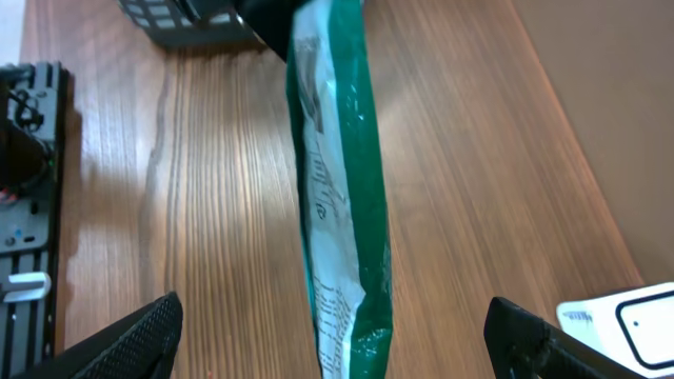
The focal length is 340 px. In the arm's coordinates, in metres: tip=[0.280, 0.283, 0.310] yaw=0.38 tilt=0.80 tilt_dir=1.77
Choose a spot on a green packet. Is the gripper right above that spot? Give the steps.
Green packet: pixel (331, 100)
Going straight down, the gripper lands at: (282, 313)
Offset right in the image ~ -0.003 m
Offset up in the image ~ 0.062 m
Image right, in the arm's axes = (cos(yaw), sin(yaw)) = (cos(0.38), sin(0.38)) = (0.929, 0.371)
Image up, in the arm's axes = (-sin(yaw), cos(yaw)) = (-0.371, 0.929)
Move = offset right * image right + offset up * image up = -0.003 * (0.929, 0.371) + 0.062 * (-0.371, 0.929) = (-0.026, 0.056) m
Goal = tip + move = (0.280, 0.283) + (-0.026, 0.056) = (0.254, 0.339) m
Distance to move = sqrt((-0.026)**2 + 0.056**2) = 0.062 m
Lined up (within 0.02 m)? 0.062 >= 0.02, so no
